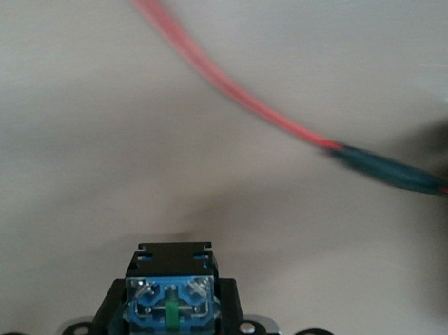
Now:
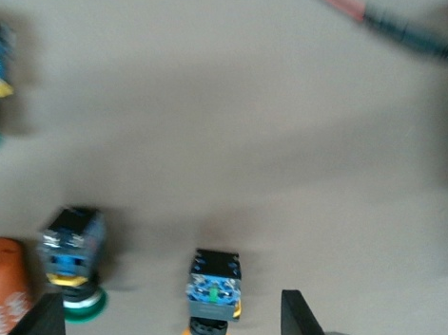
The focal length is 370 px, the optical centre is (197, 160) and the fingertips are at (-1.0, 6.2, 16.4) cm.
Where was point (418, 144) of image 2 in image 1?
[407, 274]
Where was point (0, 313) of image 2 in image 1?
out of view
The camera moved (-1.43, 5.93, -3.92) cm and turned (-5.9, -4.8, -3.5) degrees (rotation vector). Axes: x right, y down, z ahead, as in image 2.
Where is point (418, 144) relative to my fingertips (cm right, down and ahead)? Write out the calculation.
In image 1: (407, 274)
Lens distortion: small
Without the rotation = (407, 274) rotated by (5.9, 4.8, 3.5) degrees = (437, 252)
Disparity in y = 252 - 144 = 108 px
Pixels from centre = 252 - 160 = 92 px
Depth = (focal length × move down - pixels from centre × move ahead) / disparity = (370 × 5.93 - 92 × (-3.92)) / 108 = (2194.1 - (-360.64)) / 108 = 2554.74 / 108 = 23.7 cm
Right of the camera = (x - centre x) × depth / focal length = (418 - 197) × 23.7 / 370 = 14.2 cm
Down from the camera = (y - centre y) × depth / focal length = (144 - 160) × 23.7 / 370 = -1.0 cm
From the fingertips = (right, down, depth) - fingertips = (14.2, -1.0, 23.7) - (-1.0, 6.2, 16.4) = (15.2, -7.2, 7.3) cm
Between the fingers? no
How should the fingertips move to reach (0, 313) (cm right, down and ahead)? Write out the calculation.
In image 1: out of view, so can't triangulate
Depth by eye ≈ 26.4 cm
Right of the camera ≈ -14.3 cm
Down from the camera ≈ 11.1 cm
From the fingertips = (right, down, depth) - fingertips = (-14.3, 11.1, 26.4) - (-1.0, 6.2, 16.4) = (-13.3, 4.9, 10.0) cm
Between the fingers? no
